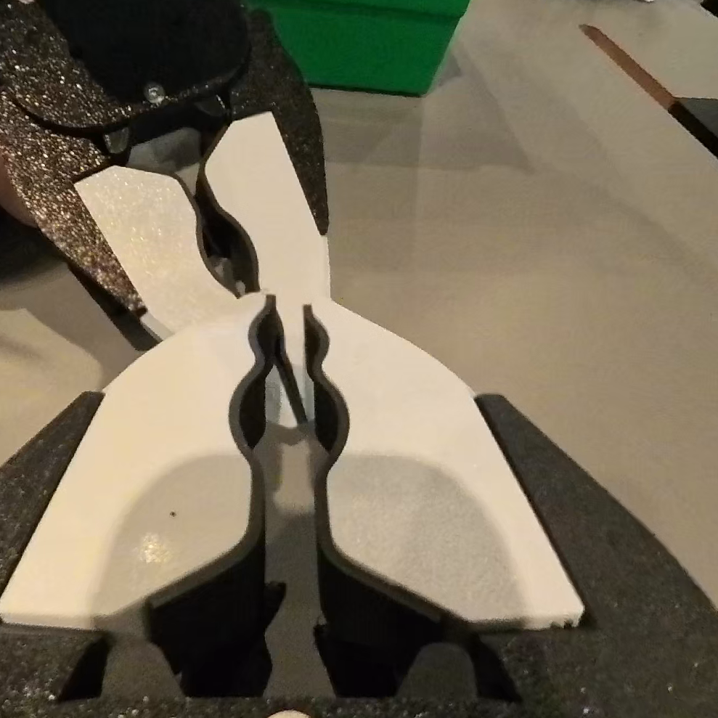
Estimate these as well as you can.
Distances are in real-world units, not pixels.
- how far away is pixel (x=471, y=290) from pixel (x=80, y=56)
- 187 mm
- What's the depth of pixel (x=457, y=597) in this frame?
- 67 mm
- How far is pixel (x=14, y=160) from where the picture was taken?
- 148 mm
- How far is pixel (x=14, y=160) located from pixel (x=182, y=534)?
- 131 mm
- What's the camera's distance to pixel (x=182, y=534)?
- 70 mm
